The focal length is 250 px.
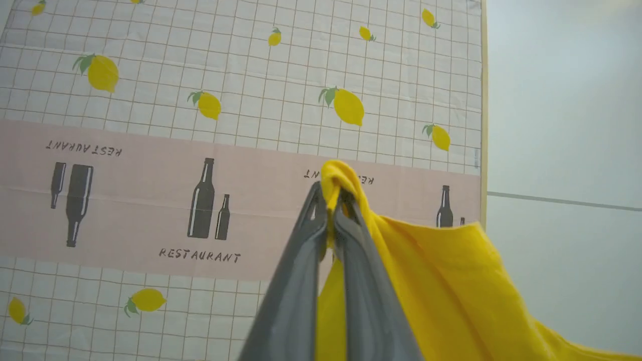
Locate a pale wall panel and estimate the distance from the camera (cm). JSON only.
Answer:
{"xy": [562, 125], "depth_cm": 76.0}

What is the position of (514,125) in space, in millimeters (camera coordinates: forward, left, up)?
(738, -603, 142)

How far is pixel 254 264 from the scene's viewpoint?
1.839 feet

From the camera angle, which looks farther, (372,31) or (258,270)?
(372,31)

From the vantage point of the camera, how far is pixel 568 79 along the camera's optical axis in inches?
30.54

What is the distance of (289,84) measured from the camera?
630mm

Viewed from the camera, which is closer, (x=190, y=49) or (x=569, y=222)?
(x=190, y=49)

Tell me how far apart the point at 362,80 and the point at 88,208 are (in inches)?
29.05

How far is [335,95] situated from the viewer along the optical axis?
0.64 metres

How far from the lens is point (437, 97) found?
674 millimetres

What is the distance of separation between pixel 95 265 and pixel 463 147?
37.55 inches

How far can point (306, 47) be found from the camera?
2.134ft

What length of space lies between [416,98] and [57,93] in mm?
908

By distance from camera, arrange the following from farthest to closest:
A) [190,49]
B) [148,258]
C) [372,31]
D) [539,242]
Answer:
[539,242] > [372,31] > [190,49] > [148,258]

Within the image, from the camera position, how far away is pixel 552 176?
2.650ft

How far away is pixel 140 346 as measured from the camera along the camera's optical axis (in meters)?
0.52

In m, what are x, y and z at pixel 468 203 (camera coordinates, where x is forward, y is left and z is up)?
(0.638, -0.392, -0.085)

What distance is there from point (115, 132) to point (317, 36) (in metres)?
0.56
